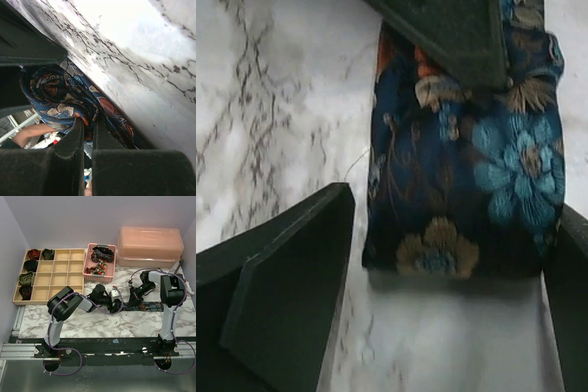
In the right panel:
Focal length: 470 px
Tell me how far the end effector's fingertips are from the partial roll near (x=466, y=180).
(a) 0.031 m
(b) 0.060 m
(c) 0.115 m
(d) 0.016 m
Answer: a
